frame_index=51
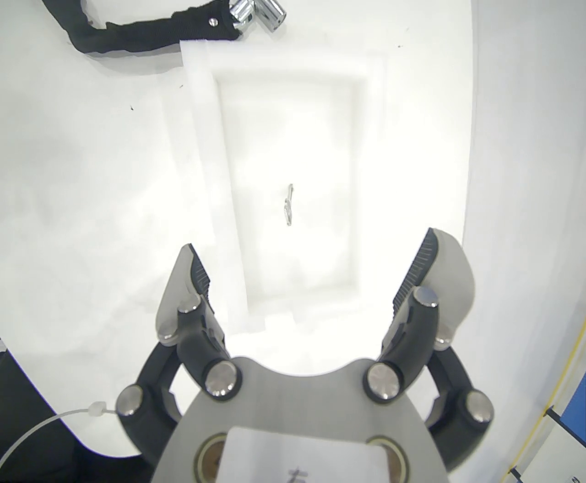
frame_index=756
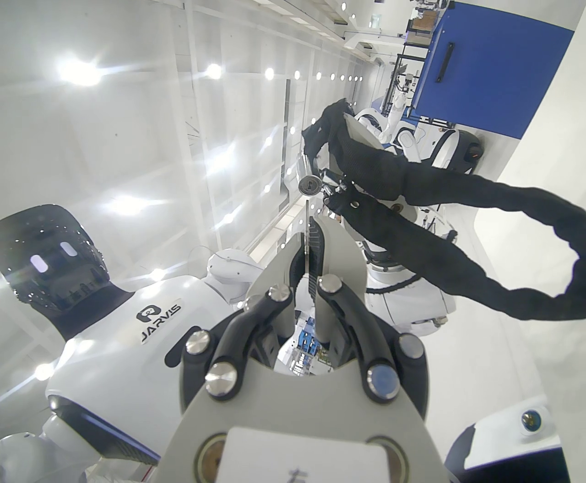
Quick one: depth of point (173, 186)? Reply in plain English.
Looks like 347.6cm.
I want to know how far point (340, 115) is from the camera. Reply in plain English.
16.8cm, roughly.
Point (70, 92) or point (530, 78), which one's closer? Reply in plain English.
Point (530, 78), I think.
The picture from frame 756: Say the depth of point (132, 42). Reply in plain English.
Close to 241.1cm.
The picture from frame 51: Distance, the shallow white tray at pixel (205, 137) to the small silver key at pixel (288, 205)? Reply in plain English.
About 9.6cm, straight-line.
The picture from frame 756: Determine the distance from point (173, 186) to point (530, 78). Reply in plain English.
Roughly 398.0cm.
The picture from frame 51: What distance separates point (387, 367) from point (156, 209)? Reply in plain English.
Best guess: 22.5cm.
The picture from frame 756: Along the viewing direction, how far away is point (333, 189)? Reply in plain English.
Somewhere near 18.6cm.
